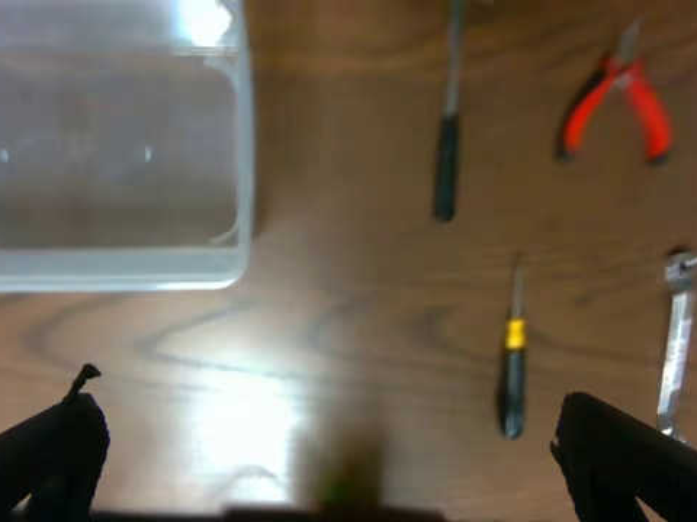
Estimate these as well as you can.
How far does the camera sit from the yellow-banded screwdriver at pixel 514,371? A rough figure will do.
~39 centimeters
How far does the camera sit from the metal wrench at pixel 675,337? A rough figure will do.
~40 centimeters
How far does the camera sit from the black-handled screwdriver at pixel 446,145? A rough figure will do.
~37 centimeters
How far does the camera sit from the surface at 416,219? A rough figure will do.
~38 centimeters
